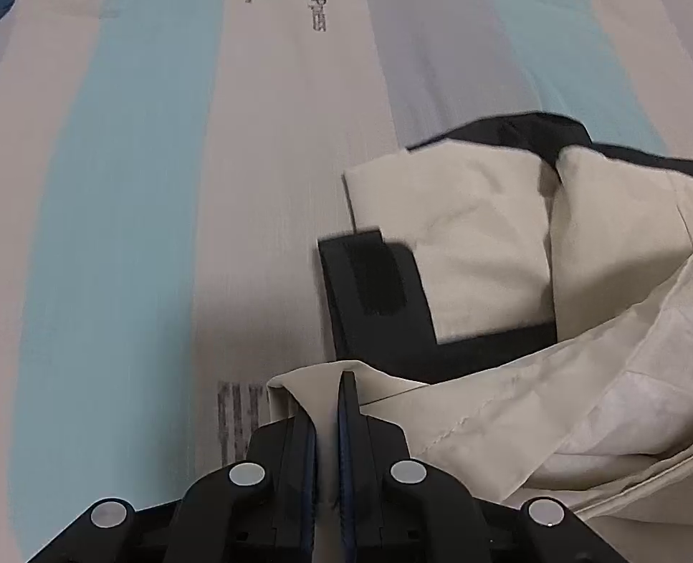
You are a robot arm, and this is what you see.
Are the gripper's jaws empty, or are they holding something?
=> The jaws are holding a fold of fabric.
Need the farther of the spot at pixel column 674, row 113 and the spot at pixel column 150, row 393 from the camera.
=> The spot at pixel column 674, row 113
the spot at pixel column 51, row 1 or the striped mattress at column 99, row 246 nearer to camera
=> The striped mattress at column 99, row 246
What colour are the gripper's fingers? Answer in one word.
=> Black
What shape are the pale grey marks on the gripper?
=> Small round dots
